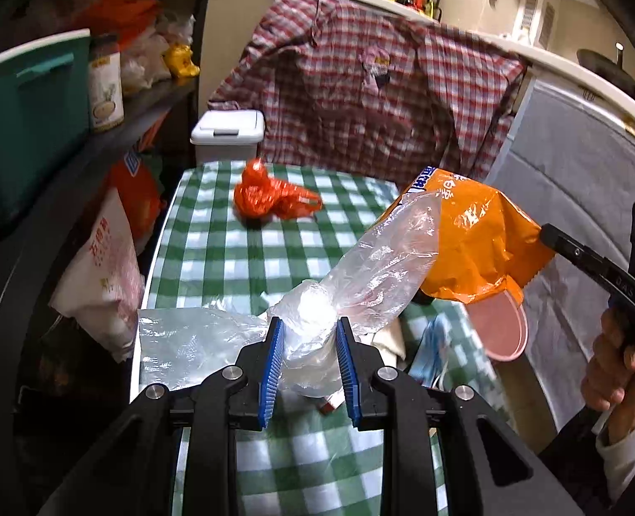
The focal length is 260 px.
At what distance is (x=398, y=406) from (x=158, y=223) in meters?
0.69

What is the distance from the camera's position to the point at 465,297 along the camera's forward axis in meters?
0.19

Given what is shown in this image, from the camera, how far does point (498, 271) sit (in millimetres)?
182

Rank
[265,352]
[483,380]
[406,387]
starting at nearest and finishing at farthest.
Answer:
[406,387] → [265,352] → [483,380]

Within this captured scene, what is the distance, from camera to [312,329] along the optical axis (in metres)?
0.12

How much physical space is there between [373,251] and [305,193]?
29.3 centimetres

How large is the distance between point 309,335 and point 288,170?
1.531 feet

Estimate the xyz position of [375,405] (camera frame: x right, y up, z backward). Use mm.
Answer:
(17, -44, -66)

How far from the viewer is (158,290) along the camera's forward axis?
0.27 meters

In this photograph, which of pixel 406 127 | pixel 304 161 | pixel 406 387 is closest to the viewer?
pixel 406 387

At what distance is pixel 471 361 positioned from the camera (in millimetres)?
298

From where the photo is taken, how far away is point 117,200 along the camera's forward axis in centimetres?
36.5

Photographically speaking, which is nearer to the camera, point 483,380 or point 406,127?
point 483,380

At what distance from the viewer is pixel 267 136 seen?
75.6 cm

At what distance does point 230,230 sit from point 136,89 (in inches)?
16.17

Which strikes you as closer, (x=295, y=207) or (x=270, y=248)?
(x=270, y=248)

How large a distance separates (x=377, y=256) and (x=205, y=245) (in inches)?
11.34

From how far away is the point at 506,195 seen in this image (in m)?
0.51

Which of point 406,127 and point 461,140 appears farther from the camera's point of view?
point 406,127

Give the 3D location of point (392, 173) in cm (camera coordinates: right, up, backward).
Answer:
(24.3, 27.4, -78.4)

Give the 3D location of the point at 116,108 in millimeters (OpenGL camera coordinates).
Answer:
(-289, 218, -238)

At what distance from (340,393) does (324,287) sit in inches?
5.31

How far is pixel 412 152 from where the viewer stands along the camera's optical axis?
2.254 ft
